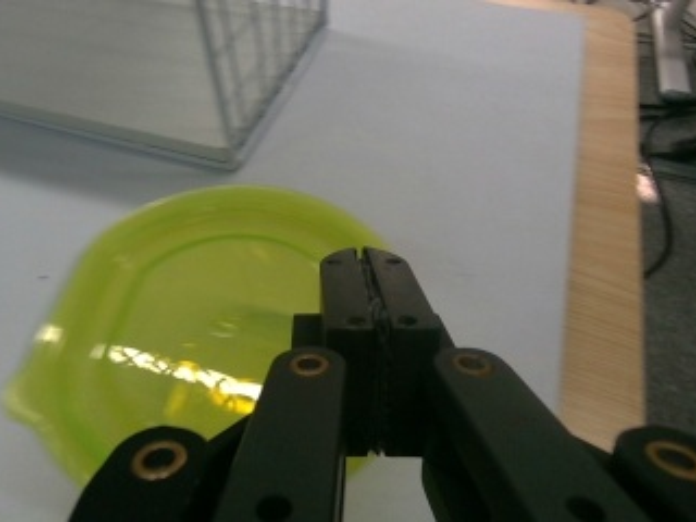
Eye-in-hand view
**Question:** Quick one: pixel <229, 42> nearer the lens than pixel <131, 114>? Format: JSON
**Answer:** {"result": false}

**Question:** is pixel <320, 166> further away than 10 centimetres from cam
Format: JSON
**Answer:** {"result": true}

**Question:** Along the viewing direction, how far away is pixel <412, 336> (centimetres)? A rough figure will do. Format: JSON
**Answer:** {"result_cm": 8}

